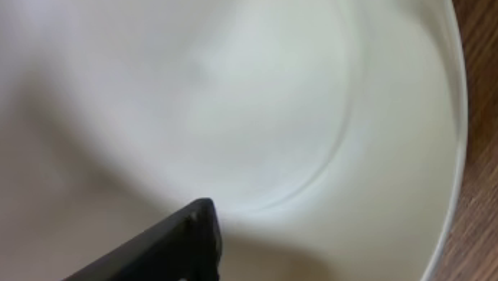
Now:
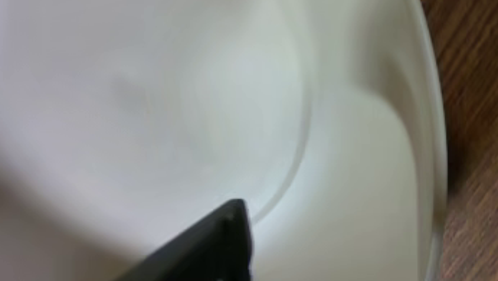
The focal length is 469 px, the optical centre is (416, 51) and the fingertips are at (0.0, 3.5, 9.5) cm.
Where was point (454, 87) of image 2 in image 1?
[471, 74]
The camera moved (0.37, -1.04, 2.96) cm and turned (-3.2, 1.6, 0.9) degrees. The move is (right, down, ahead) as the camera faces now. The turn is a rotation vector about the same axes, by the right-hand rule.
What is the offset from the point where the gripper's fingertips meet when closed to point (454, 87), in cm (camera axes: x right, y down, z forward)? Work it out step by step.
In image 1: (471, 74)
Lens distortion: small
Corrected for the turn = (471, 74) rotated by (3.2, -1.6, -0.9) degrees = (458, 47)
Parallax in y = 47 - 87 = -40 px
Pixels from centre = 47 - 51 = -4 px
Depth = (focal length * move down - pixels from centre * move ahead) / parallax = (469 * (-1.04) - (-4) * 2.96) / (-40) = (-487.76 - (-11.84)) / (-40) = -475.92 / (-40) = 11.9 cm
Right of the camera = (x - centre x) * depth / focal length = (454 - 416) * 11.9 / 469 = 1.0 cm
Down from the camera = (y - centre y) * depth / focal length = (87 - 51) * 11.9 / 469 = 0.9 cm
From the fingertips = (right, down, depth) - fingertips = (1.0, 0.9, 11.9) - (0.0, 3.5, 9.5) = (1.0, -2.6, 2.4) cm
If I closed now, would that point be between the fingertips? no
